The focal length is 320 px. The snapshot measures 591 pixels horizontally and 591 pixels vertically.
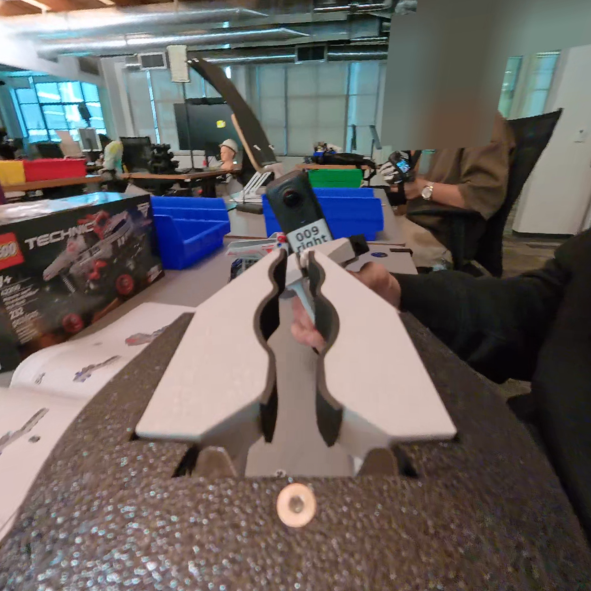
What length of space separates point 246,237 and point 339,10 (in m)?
5.381

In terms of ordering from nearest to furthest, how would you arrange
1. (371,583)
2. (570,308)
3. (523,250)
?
1. (371,583)
2. (570,308)
3. (523,250)

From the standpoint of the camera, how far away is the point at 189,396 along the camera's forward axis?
72 millimetres

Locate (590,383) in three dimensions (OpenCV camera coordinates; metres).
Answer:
(0.214, 0.064, 0.231)

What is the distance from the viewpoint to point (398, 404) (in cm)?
7.0

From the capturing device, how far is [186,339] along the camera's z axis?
0.288 feet

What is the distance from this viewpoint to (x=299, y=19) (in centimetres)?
481.2

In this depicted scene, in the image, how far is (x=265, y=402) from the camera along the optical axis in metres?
0.071

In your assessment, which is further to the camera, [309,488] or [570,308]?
[570,308]

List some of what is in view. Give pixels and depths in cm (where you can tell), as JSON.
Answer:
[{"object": "person", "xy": [457, 194], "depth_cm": 106.0}, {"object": "pin", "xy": [303, 255]}, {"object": "Lego box", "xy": [34, 277], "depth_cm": 33.1}, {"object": "open instruction booklet", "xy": [2, 441], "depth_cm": 23.2}]

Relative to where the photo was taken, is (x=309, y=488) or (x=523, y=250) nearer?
(x=309, y=488)

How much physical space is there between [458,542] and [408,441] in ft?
0.060

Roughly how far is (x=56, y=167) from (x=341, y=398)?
2.415m

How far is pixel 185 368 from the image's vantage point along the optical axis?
79mm

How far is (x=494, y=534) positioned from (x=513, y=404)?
0.329 m

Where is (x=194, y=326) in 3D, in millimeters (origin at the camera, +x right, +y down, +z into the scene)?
(-29, 9, 92)

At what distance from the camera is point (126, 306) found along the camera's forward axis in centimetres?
45.6

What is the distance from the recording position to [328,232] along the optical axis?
32.0 centimetres
